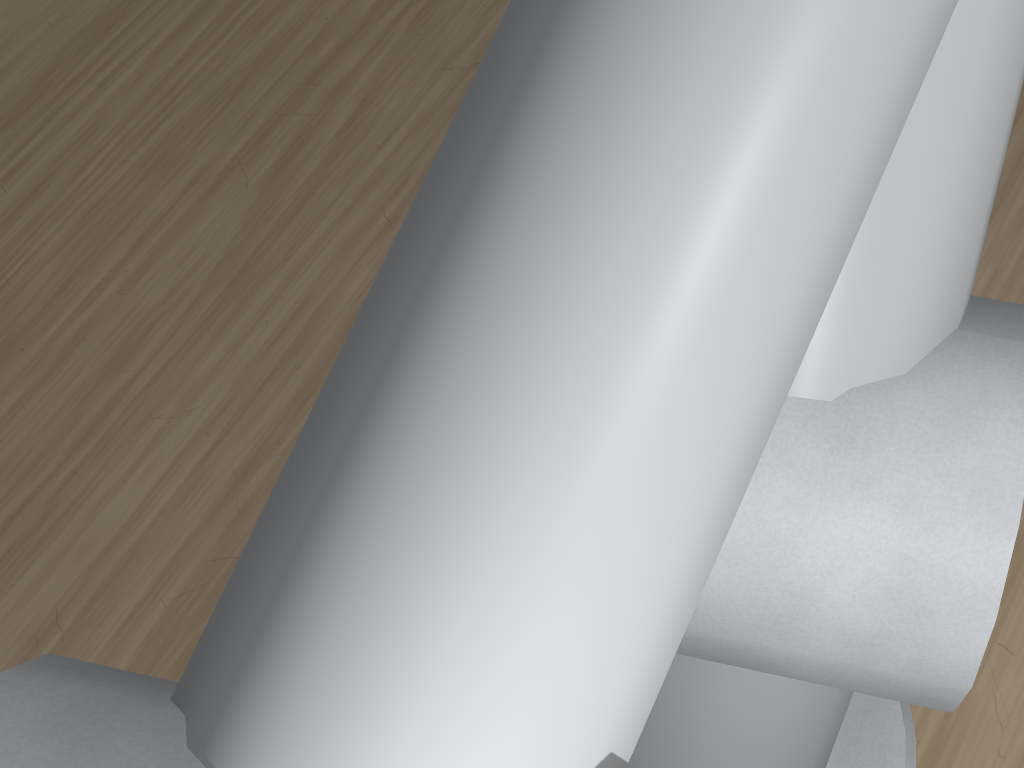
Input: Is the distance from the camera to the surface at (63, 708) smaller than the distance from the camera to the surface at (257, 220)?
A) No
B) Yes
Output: B)
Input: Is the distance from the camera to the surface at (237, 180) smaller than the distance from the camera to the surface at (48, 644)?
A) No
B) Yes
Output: A)
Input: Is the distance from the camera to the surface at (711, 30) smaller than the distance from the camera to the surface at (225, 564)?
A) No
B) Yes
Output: B)
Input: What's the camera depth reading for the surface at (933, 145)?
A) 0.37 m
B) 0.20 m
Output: A)
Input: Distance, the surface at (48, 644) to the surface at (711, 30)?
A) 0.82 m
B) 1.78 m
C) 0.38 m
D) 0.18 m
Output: C)
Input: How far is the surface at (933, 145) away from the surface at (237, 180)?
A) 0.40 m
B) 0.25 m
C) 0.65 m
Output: A)
